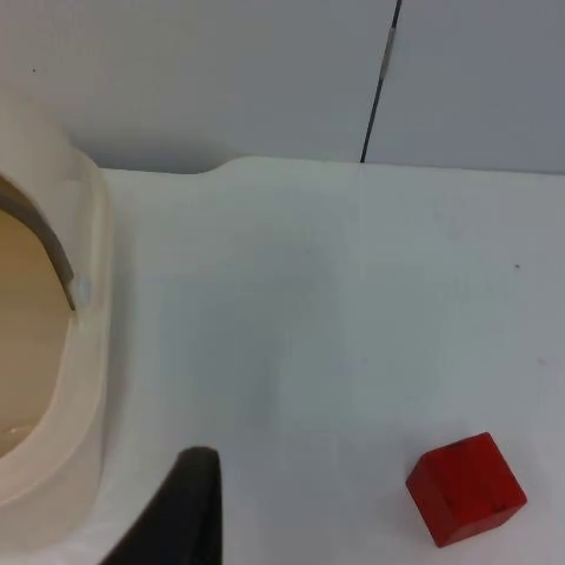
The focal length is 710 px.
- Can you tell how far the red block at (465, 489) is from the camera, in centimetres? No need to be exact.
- Roughly 45 cm.
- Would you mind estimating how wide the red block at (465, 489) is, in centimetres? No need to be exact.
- Around 7 cm across.
